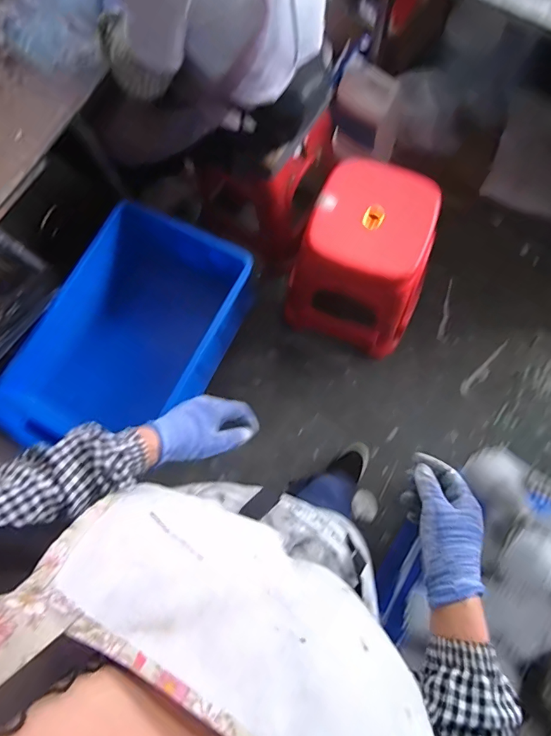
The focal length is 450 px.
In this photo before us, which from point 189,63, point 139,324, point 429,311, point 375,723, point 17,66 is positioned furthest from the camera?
point 429,311

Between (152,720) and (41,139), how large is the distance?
110.5cm

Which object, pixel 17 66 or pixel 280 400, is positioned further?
pixel 280 400

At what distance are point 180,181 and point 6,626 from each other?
4.940 feet

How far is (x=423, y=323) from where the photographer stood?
152.8 cm

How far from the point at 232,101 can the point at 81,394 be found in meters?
0.954

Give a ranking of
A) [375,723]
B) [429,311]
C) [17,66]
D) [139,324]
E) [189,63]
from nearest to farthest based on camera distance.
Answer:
[375,723], [189,63], [17,66], [139,324], [429,311]

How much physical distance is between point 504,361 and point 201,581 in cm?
150.8

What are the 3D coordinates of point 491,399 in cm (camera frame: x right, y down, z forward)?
(71.1, 9.7, 150.3)

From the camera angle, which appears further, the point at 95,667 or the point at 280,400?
the point at 280,400

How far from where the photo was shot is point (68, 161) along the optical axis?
52.21 inches

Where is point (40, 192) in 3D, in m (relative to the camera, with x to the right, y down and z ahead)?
(-0.711, -0.534, 1.336)

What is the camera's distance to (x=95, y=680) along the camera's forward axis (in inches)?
7.69

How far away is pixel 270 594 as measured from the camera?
0.873 feet

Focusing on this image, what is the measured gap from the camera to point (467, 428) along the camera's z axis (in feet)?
4.808

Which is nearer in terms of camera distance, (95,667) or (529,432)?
(95,667)

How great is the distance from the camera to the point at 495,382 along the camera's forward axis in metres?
1.510

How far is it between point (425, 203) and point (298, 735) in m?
1.117

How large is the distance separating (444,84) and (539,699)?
1.870 meters

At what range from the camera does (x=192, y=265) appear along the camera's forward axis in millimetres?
1273

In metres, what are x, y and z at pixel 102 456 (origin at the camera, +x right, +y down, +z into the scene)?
(-0.178, 0.089, 0.474)

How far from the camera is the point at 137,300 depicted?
1.350 metres

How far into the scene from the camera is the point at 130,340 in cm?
139.7
